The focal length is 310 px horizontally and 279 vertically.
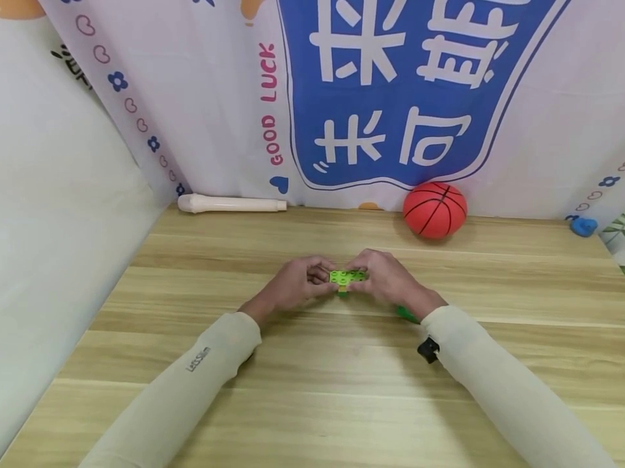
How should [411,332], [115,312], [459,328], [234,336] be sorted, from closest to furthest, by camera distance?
[459,328]
[234,336]
[411,332]
[115,312]

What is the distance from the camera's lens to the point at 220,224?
72.0 cm

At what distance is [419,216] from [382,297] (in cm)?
23.0

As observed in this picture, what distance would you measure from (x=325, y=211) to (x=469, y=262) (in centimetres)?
34.3

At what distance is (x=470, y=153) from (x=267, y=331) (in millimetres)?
527

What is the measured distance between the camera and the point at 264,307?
1.567 feet

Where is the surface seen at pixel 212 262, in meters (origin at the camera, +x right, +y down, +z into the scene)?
(-0.197, 0.063, 0.654)

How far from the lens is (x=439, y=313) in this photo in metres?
0.405

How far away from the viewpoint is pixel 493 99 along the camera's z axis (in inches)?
19.39

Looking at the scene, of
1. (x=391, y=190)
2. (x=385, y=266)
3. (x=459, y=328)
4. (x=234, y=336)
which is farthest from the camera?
(x=391, y=190)

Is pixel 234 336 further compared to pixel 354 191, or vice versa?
pixel 354 191

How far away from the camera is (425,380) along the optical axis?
0.471 meters

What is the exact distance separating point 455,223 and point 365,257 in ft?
0.740

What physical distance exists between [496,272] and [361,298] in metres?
0.278

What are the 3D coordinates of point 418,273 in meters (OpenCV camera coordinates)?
(0.207, 0.086, 0.595)

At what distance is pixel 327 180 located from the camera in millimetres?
667

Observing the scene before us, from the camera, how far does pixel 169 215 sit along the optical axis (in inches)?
29.39

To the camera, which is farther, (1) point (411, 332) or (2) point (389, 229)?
(2) point (389, 229)

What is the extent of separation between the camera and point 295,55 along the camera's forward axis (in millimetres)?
460

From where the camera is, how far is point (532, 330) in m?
0.516

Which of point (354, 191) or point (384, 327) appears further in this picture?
point (354, 191)

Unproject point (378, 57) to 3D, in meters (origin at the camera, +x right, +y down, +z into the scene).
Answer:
(0.093, -0.276, 0.432)

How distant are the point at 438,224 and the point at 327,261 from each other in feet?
0.770
